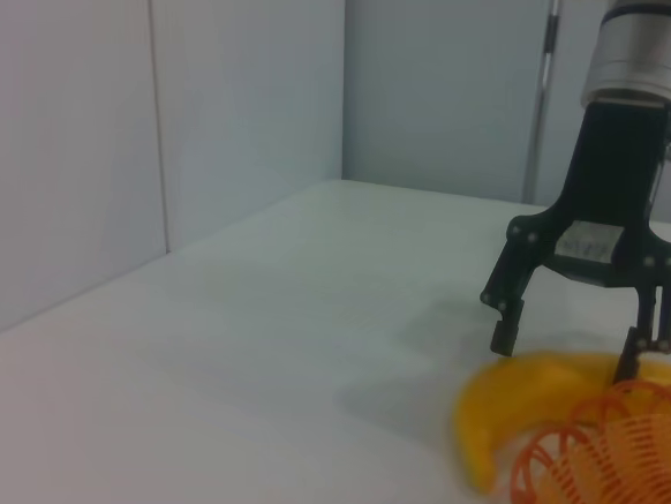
Question: Is the camera more than 13 in away from point (186,178)? Yes or no?
Answer: Yes

Question: Identify whichever of point (89,388) and point (372,283) lies farther from the camera.
Answer: point (372,283)

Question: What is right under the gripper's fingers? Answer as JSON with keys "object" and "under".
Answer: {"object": "banana", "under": "gripper fingers"}

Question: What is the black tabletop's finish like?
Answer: The tabletop is white, not black.

Question: What's nearer the camera in this picture, point (363,493) or point (416,421)?
Answer: point (363,493)

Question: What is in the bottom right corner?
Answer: An orange woven basket

Question: Can you tell how far the banana seen at (528,403) is from the camera? I need it in inches. A rough figure will do. Digits only.
Answer: 15

